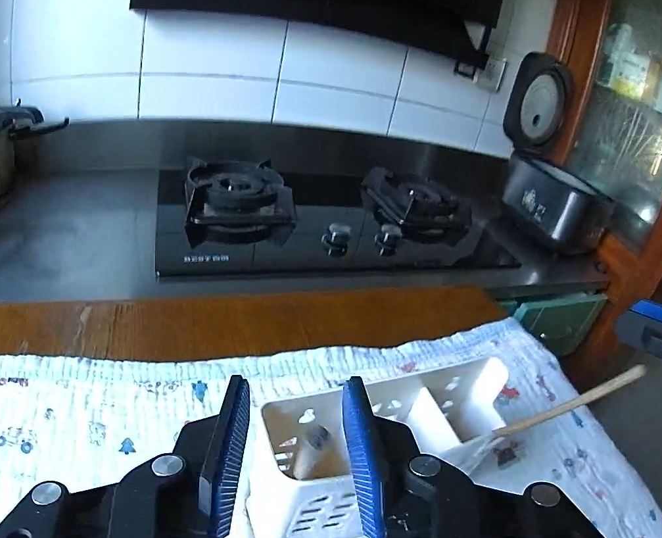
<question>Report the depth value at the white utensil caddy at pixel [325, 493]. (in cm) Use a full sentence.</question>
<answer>The camera is separated from the white utensil caddy at pixel [325, 493] by 20.5 centimeters.</answer>
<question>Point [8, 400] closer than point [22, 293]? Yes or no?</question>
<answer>Yes.</answer>
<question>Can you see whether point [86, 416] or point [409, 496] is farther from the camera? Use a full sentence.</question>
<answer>Comparing point [86, 416] with point [409, 496], the object at greater depth is point [86, 416].</answer>
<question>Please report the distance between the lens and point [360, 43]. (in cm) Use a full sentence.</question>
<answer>The photo places point [360, 43] at a depth of 90.6 centimeters.</answer>
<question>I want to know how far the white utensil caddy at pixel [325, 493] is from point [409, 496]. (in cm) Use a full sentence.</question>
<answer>The segment joining the white utensil caddy at pixel [325, 493] and point [409, 496] has a length of 15.1 centimeters.</answer>
